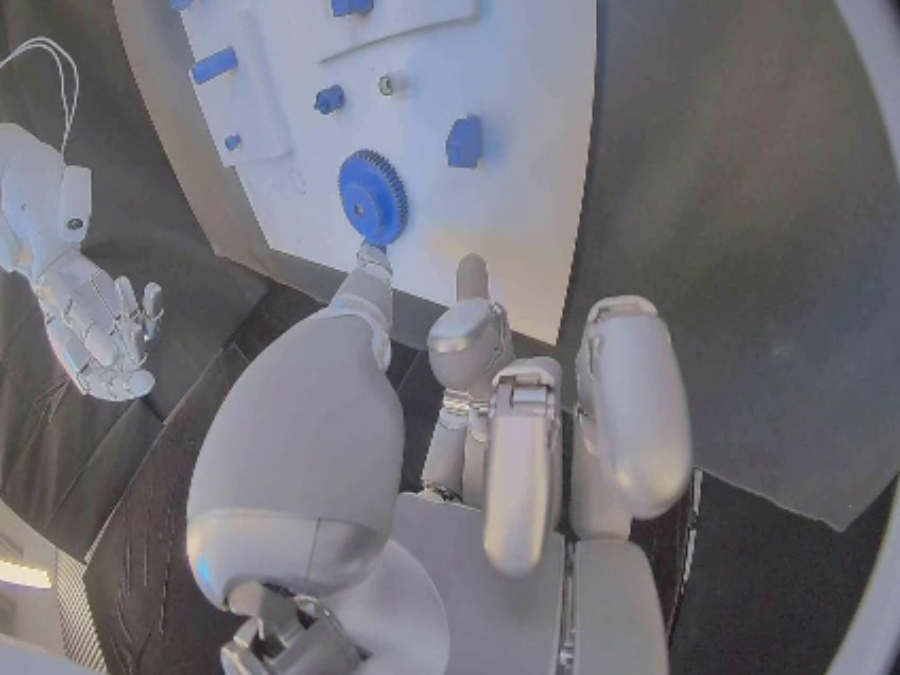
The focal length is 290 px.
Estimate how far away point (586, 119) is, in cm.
10.1
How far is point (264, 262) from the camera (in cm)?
45.8
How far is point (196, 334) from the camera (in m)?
1.05
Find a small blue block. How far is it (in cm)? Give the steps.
Pixel: (465, 139)
Opposite edges: (463, 119), (463, 166)
Size in pixels = 166 - 119 = 47 px
Real size ≈ 2.1 cm
Distance = focal length · real size / size in pixels = 290 · 2.1 / 47 = 13.0 cm
